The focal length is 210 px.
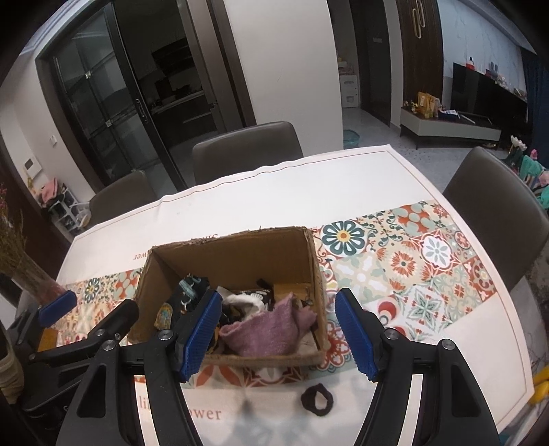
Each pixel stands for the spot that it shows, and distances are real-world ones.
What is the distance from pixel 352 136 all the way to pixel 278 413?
1.956 metres

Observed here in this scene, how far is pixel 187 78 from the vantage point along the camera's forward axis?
2.573 metres

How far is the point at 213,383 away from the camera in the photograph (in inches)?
10.88

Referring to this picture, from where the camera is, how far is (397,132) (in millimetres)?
2168

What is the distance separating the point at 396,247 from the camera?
0.378 metres

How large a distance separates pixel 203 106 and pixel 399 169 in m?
3.239

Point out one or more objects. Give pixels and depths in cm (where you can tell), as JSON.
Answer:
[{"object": "dark hair tie", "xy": [317, 399]}, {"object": "pink cloth", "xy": [264, 329], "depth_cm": 25.6}, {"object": "tablecloth", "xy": [463, 329]}]

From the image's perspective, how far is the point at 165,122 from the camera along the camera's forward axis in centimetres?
275.2

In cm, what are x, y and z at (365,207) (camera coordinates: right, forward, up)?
(20.6, 46.3, 6.7)

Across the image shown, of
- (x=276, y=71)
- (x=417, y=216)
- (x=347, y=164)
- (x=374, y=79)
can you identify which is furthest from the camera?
(x=374, y=79)

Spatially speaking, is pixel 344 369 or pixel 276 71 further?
pixel 276 71

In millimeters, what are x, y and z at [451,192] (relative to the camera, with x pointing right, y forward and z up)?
(550, 491, 139)

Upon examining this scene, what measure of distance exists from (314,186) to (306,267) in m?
0.297

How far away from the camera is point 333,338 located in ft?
0.977

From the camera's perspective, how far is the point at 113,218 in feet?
2.251

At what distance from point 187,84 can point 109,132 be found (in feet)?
7.534

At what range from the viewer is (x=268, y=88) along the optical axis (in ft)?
3.592

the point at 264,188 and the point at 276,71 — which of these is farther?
the point at 276,71
